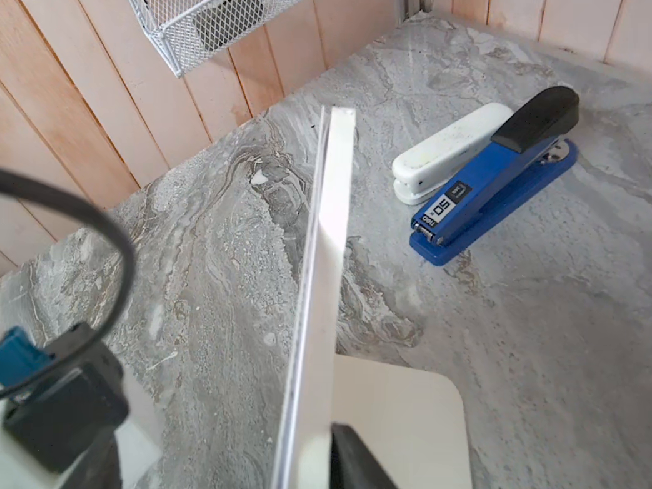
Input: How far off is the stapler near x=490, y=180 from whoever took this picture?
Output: 34.4 cm
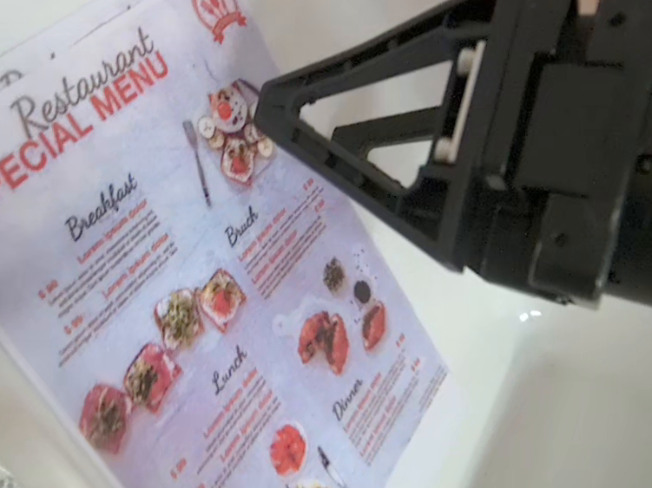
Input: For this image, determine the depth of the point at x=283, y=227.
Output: 21.9 cm
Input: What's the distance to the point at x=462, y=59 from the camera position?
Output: 15.6 cm
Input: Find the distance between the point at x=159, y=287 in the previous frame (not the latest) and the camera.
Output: 39.7 cm
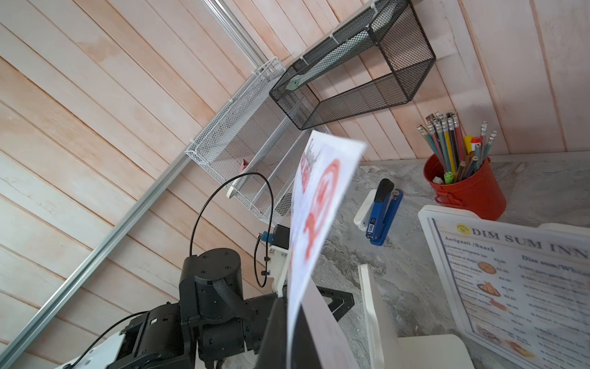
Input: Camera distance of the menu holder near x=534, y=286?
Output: 24.2 cm
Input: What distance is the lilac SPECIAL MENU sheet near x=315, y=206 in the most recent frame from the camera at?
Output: 8.7 cm
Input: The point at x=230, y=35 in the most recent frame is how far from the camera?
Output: 70.6 cm
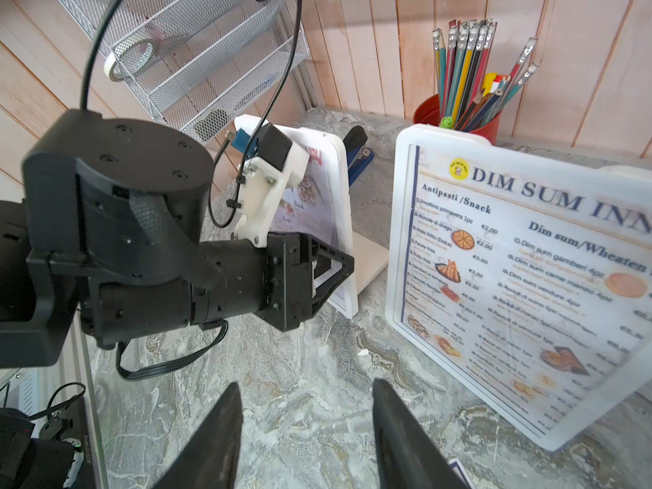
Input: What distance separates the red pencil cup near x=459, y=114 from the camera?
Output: 34.3 cm
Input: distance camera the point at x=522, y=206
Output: 16.2 cm
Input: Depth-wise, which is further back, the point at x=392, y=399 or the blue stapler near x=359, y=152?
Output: the blue stapler near x=359, y=152
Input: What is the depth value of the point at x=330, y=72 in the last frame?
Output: 65.2 cm
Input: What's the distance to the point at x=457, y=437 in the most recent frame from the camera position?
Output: 26.4 cm
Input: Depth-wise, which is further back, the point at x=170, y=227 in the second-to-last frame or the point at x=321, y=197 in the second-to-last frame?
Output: the point at x=170, y=227 in the second-to-last frame
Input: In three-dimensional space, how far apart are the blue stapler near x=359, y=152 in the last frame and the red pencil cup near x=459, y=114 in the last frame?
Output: 18.9 cm
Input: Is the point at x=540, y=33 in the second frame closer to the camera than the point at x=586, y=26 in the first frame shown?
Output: yes
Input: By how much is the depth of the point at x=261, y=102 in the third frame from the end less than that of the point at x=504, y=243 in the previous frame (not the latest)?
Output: 5.4 cm
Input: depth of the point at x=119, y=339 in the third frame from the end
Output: 17.1 cm
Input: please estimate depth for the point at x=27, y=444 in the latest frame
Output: 29.0 cm
